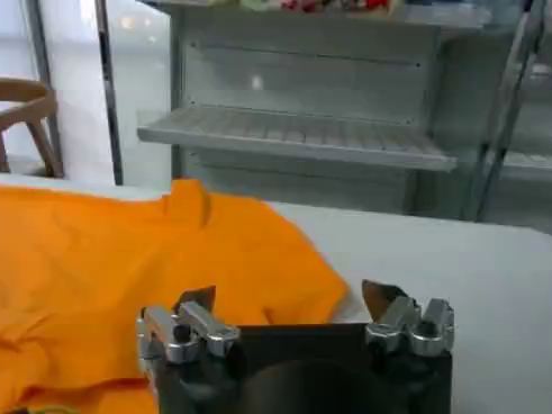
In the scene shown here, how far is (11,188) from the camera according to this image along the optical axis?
1.543 feet

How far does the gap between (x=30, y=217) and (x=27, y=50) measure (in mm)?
1624

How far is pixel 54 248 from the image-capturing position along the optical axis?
0.37 meters

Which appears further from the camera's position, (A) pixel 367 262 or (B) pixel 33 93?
(B) pixel 33 93

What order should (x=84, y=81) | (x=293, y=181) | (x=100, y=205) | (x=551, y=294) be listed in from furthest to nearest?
(x=84, y=81) → (x=293, y=181) → (x=100, y=205) → (x=551, y=294)

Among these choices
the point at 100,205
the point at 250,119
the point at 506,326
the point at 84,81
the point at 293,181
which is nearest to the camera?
the point at 506,326

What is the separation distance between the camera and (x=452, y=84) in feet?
3.70

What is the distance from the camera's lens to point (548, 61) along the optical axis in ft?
3.64

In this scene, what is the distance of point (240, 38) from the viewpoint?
1.28 meters

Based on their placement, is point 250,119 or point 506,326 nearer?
point 506,326

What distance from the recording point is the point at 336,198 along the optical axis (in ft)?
4.70

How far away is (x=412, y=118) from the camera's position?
1317 mm

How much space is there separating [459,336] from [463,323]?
1.9 centimetres

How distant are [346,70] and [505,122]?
1.910ft

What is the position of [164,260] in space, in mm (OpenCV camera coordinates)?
(-107, 51, 360)

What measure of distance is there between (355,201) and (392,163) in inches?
16.39

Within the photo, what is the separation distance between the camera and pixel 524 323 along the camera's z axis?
0.31 m

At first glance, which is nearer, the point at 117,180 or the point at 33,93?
the point at 117,180

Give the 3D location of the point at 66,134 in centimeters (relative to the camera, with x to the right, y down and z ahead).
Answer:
(-98.0, -33.9, 176.0)

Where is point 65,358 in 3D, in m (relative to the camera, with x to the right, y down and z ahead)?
(-0.138, 0.099, 0.244)

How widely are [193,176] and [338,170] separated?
1.852 feet

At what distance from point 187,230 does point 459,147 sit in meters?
0.90

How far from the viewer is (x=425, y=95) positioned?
4.189 feet
